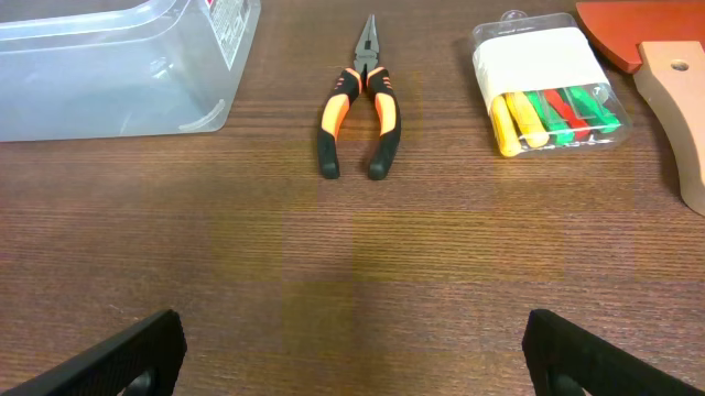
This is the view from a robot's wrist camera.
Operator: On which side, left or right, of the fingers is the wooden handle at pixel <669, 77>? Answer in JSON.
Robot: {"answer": "right"}
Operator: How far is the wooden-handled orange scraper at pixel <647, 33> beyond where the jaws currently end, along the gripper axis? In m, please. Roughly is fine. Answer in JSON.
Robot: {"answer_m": 0.20}
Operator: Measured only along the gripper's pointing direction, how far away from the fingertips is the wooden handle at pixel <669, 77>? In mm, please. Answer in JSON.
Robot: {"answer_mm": 164}
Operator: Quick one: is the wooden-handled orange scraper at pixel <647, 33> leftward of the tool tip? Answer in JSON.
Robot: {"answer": false}
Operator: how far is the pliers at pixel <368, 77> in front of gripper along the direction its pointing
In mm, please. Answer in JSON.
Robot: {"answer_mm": 195}
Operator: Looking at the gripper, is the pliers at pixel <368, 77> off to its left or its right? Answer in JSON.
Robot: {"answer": "right"}
